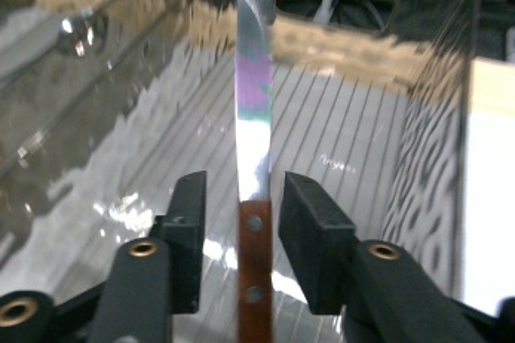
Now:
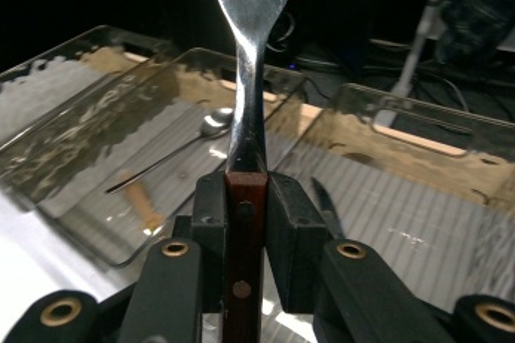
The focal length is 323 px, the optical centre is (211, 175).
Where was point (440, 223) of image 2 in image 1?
[359, 122]
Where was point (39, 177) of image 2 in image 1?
out of view
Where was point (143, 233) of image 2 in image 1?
out of view
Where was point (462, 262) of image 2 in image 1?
[385, 164]
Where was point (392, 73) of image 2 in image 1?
[311, 0]
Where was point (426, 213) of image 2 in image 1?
[343, 112]
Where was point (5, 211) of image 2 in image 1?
out of view
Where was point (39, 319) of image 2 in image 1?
on the gripper
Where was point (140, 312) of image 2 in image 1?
on the gripper
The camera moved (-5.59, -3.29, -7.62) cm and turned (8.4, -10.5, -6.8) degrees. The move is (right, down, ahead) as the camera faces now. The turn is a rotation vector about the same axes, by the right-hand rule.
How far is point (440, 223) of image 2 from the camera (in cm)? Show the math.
In image 1: (359, 122)
Lens distortion: small
With the camera's turn undone = (359, 122) rotated by (-8.4, 10.5, 6.8) degrees = (439, 190)
Shift in y = 190 - 223 = -33 px
Pixels from centre = 190 - 175 = 15 px
Depth = (focal length * move down - pixels from centre * move ahead) / shift = (323 * (-3.29) - 15 * (-7.62)) / (-33) = (-1062.67 - (-114.3)) / (-33) = -948.37 / (-33) = 28.7 cm
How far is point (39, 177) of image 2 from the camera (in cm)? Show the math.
In image 1: out of view, so can't triangulate
Estimated depth ≈ 33.6 cm
